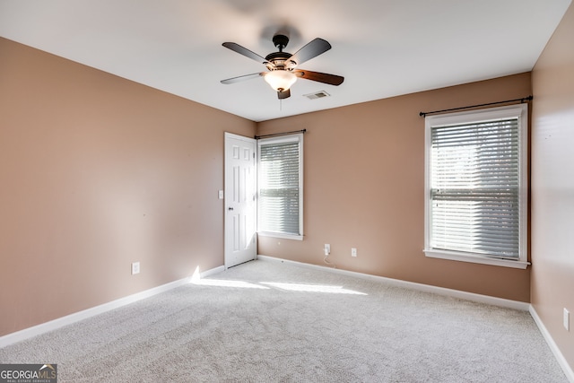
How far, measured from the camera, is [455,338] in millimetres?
2332

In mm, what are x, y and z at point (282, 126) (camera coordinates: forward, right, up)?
(4660, -86, 1124)

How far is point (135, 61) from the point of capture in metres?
2.62

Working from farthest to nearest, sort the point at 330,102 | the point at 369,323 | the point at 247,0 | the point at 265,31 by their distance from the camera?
the point at 330,102, the point at 369,323, the point at 265,31, the point at 247,0

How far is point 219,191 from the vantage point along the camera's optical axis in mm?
4199

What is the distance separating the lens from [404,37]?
2207mm

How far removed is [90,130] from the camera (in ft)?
8.97

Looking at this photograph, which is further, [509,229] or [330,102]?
[330,102]

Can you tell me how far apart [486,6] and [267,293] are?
3358 millimetres

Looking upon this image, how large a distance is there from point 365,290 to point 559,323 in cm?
179

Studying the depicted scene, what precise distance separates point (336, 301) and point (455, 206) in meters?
1.81

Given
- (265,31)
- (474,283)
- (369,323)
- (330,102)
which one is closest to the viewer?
(265,31)

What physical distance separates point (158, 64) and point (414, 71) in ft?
8.68

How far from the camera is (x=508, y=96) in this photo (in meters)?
2.91

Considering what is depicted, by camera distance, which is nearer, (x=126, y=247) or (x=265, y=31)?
(x=265, y=31)

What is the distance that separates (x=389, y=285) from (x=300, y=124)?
2.79 m

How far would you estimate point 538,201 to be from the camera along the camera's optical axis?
8.32ft

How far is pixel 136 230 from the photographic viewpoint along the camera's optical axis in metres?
3.14

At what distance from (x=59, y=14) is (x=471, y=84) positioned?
13.0 feet

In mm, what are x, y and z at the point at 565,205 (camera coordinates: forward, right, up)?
(1899, 1975, -102)

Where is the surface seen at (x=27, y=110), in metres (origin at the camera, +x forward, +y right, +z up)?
(2.32, -2.25, 0.70)

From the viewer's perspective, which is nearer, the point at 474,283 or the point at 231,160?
the point at 474,283

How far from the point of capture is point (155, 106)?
3.32 metres
